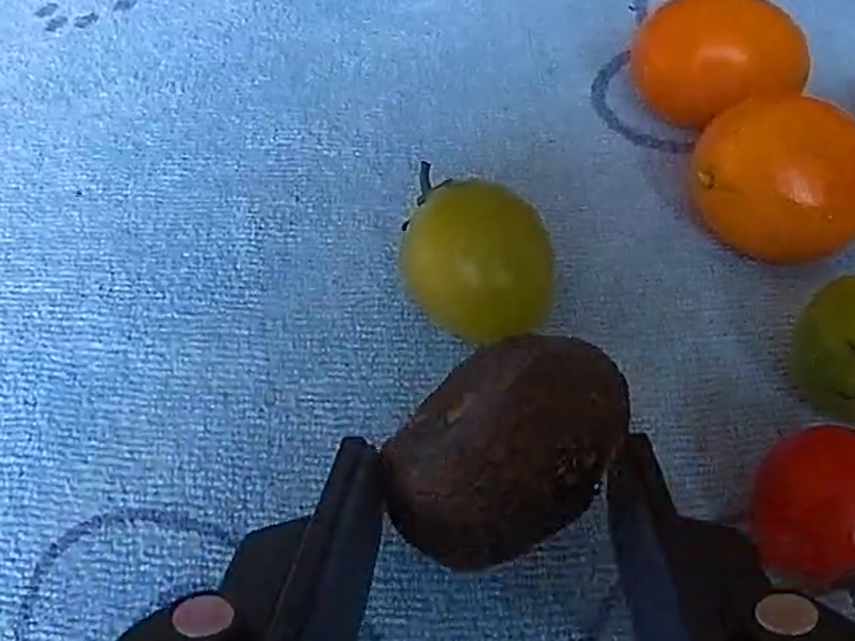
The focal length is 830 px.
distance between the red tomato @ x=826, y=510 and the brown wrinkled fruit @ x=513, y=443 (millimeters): 53
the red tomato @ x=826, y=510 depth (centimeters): 12
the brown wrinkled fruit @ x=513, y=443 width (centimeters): 3
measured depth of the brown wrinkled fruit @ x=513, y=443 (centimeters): 11
